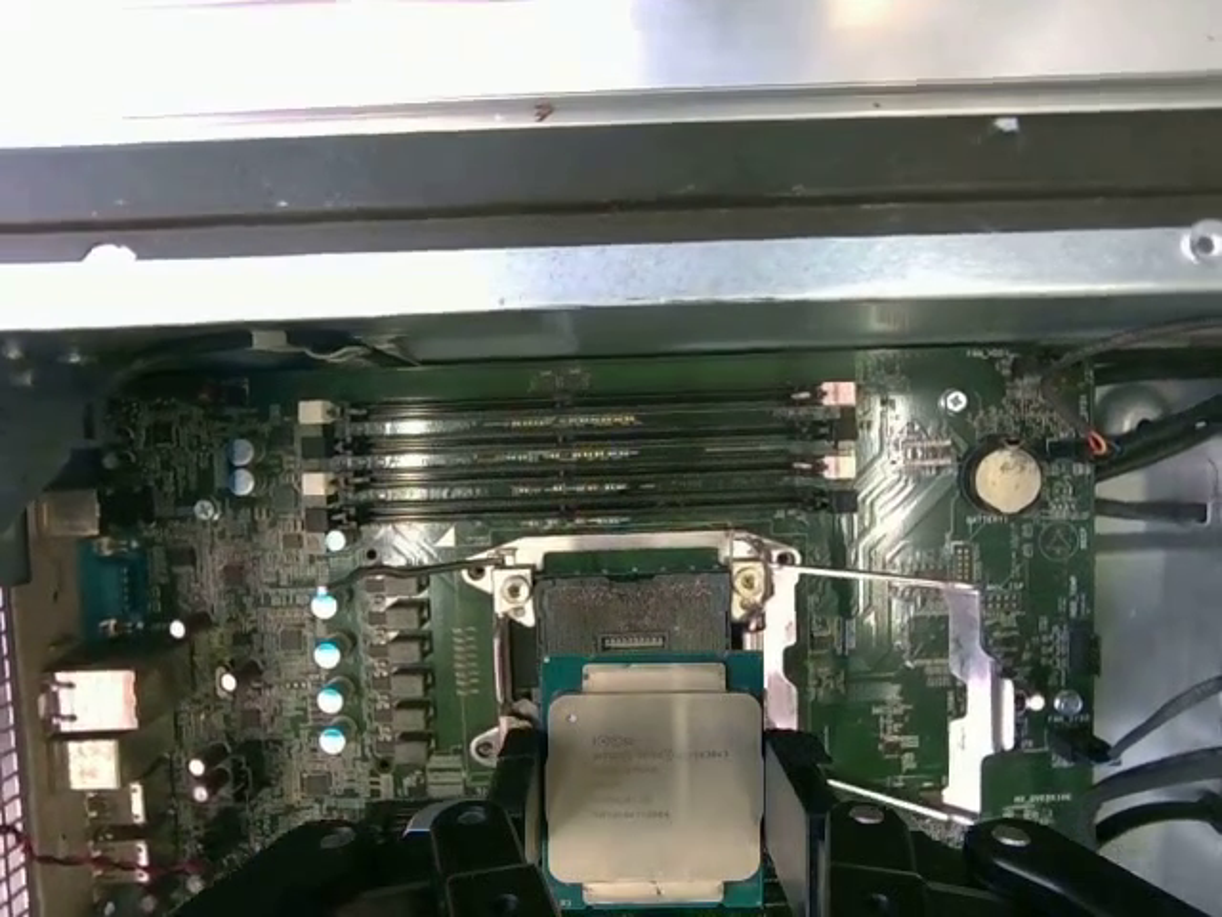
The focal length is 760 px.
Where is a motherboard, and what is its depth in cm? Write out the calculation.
Location: (350, 558)
Opposite edges: (82, 626), (1091, 595)
Size in pixels = sqrt((1091 - 82)**2 + (626 - 595)**2) = 1009 px
Actual size ~ 30.7 cm
Distance from the camera = focal length * actual size / size in pixels = 760 * 30.7 / 1009 = 23.1 cm
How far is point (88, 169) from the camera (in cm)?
7.8
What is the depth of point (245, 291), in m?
0.080
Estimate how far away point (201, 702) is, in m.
0.235
